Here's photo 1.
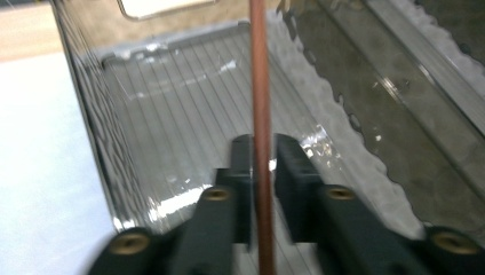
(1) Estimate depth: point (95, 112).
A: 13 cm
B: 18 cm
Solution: A
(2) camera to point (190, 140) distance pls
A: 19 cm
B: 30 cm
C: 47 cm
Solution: A
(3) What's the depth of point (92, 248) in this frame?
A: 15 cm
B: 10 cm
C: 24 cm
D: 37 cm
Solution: A
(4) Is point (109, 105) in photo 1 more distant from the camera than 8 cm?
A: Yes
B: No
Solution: A
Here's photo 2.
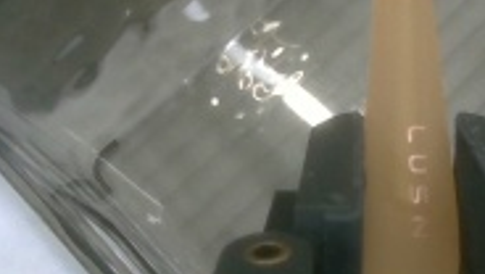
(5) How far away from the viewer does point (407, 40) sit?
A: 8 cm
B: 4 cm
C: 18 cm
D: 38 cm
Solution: A
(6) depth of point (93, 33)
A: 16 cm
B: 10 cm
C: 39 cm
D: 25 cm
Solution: A
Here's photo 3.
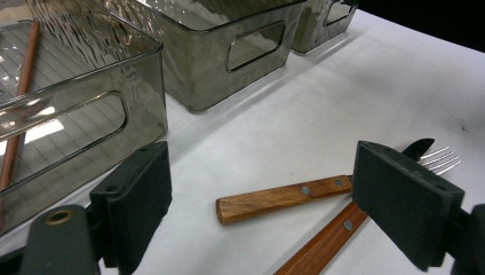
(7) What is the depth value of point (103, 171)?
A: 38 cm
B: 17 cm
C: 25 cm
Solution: B
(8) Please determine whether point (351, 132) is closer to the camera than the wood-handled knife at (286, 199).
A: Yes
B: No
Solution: B
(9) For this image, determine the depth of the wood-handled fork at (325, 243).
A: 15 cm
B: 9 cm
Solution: A
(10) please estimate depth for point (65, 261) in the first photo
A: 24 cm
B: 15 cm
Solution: B
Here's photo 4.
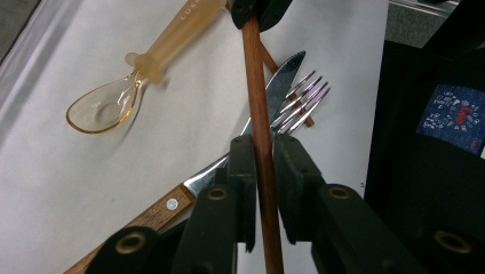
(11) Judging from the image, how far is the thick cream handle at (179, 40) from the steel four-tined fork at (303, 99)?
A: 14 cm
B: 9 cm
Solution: B
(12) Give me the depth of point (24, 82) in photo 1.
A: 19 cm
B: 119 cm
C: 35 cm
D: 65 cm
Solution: A
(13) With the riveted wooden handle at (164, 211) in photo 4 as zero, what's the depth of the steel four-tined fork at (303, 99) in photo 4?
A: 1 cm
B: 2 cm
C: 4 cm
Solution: C
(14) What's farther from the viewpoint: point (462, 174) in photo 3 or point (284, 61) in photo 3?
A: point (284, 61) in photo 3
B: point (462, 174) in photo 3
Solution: A
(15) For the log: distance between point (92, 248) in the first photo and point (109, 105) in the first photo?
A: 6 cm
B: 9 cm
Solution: B
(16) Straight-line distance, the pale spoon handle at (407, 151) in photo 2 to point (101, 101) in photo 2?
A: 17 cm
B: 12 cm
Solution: B
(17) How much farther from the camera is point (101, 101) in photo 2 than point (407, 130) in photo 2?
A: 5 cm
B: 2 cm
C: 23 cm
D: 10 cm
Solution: D
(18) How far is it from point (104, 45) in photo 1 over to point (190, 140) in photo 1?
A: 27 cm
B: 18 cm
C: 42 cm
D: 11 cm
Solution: D
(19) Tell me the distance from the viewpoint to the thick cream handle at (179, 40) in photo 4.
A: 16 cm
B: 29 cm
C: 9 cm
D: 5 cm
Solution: A
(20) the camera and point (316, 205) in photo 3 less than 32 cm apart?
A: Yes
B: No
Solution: A
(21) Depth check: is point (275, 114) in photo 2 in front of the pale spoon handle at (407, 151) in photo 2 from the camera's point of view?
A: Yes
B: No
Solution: B
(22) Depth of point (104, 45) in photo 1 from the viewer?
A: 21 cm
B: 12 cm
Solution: A
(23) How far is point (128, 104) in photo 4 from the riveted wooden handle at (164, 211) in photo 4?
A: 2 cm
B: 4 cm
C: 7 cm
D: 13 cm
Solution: C
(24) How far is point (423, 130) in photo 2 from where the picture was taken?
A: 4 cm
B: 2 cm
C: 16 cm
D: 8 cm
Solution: D
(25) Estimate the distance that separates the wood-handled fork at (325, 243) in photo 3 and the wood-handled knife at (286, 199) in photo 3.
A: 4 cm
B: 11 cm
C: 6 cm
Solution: A
